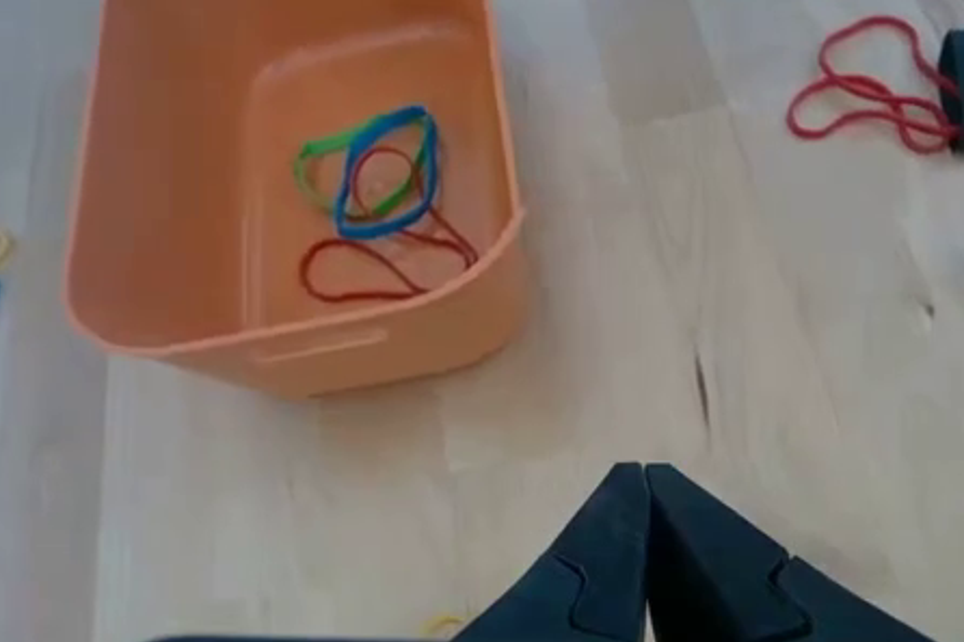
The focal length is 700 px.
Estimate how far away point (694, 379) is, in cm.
25.6
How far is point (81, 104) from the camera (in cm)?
35.2
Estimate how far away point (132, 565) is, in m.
0.260
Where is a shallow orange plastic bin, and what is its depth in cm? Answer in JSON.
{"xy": [253, 63], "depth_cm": 32.8}
